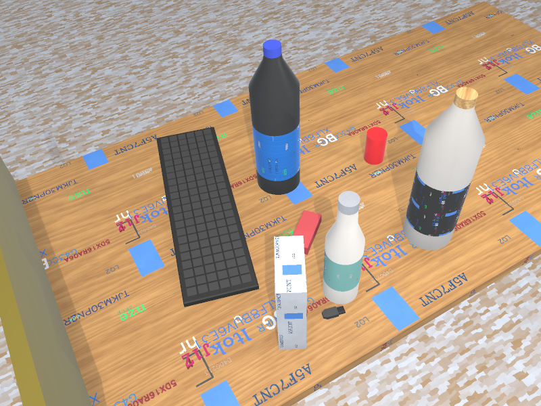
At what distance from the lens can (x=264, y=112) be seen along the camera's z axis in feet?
2.928

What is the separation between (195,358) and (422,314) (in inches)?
14.75

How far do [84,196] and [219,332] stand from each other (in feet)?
1.409

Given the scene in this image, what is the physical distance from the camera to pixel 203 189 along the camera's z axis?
3.413ft

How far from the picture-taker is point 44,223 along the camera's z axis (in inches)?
40.23

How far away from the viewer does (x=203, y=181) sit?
3.462 feet

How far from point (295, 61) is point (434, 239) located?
2.001 meters

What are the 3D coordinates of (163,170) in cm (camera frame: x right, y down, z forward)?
(-22.1, -6.8, 108.5)

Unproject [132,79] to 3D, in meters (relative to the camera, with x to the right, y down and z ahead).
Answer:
(-0.712, -0.638, 2.703)

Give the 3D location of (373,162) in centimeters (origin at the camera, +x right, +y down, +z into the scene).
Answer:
(21.3, -8.5, 108.2)

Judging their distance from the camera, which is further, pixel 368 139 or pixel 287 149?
pixel 368 139

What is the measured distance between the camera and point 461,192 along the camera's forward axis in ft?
2.727

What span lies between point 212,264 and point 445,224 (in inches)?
16.02

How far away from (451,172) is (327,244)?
0.217 meters

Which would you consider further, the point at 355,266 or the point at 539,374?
the point at 539,374

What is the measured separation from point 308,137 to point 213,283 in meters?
0.425

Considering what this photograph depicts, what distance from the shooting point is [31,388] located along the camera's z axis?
529mm

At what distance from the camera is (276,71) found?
0.853m

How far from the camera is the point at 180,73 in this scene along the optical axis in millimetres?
2719

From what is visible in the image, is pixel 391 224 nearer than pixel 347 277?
No

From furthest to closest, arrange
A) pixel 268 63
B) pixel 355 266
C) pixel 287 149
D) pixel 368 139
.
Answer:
pixel 368 139, pixel 287 149, pixel 268 63, pixel 355 266

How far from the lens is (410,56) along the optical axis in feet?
4.393

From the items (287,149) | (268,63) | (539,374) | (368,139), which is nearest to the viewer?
(268,63)
